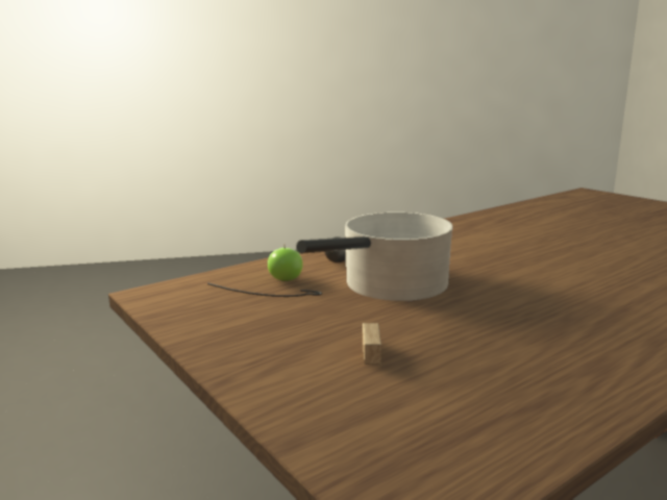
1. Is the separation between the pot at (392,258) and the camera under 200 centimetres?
yes
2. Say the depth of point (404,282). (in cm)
103.3
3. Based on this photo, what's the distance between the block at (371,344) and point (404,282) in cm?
24.4
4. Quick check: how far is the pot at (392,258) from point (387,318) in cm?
11.0
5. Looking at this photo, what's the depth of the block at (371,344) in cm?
81.2
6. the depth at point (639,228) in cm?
147.9
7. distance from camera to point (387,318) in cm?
97.3
